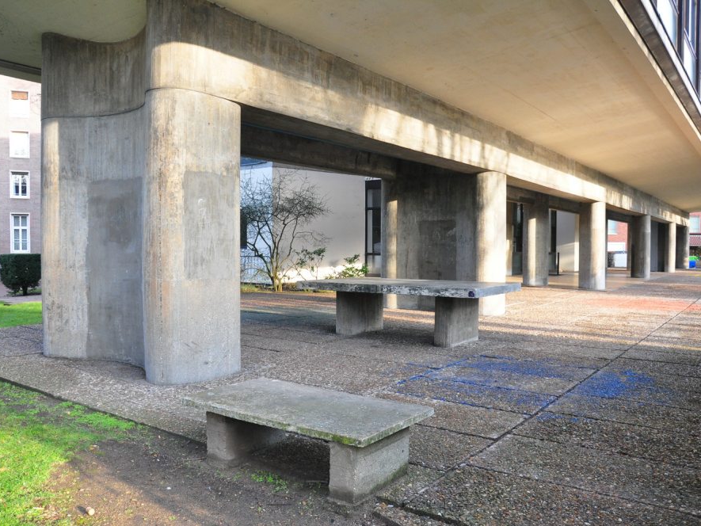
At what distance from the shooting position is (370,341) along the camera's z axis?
860 centimetres

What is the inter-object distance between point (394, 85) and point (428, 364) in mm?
4111

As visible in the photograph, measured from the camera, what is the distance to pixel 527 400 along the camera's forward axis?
5.29 metres

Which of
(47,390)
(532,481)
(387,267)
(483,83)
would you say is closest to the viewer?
(532,481)

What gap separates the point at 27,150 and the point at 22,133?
107cm

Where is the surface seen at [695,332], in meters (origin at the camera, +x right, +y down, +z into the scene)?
(5.63, 1.13, 9.68)

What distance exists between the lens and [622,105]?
10.3 meters

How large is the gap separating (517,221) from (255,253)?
16045 mm

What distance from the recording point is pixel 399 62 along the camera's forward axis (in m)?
7.79

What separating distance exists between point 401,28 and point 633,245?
2499 cm

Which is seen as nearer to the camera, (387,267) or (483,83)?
(483,83)

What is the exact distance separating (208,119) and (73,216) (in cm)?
236

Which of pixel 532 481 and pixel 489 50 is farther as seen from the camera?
pixel 489 50

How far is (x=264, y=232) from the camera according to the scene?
63.3ft

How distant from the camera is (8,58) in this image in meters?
7.61

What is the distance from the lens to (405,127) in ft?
28.8

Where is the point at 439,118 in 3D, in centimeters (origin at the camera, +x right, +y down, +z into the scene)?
(146, -238, 965)

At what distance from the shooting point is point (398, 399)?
207 inches

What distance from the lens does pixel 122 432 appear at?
4.28 meters

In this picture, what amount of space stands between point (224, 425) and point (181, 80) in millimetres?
3530

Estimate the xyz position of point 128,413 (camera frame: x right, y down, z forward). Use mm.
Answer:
(-1807, 1229, 4712)

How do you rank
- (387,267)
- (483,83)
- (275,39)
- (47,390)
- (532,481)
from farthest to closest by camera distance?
(387,267), (483,83), (275,39), (47,390), (532,481)
